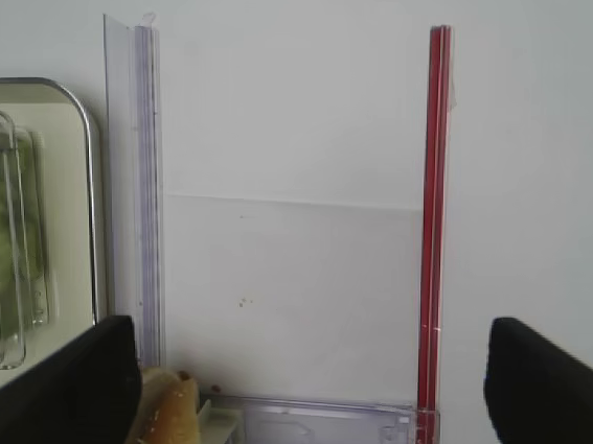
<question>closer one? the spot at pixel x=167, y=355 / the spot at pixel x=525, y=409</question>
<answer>the spot at pixel x=525, y=409</answer>
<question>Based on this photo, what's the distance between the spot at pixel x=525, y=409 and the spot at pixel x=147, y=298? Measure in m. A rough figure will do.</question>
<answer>0.25 m</answer>
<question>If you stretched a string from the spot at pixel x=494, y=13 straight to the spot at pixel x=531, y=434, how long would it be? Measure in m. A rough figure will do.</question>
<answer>0.23 m</answer>
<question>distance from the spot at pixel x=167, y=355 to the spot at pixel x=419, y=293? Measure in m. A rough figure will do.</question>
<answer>0.16 m</answer>
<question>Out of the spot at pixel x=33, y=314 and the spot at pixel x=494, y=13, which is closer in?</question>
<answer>the spot at pixel x=494, y=13</answer>
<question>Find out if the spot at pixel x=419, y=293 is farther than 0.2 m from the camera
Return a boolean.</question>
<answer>true</answer>
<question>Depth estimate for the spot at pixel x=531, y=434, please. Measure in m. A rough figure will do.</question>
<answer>0.10 m</answer>
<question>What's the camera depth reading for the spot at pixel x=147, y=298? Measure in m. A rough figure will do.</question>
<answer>0.31 m</answer>
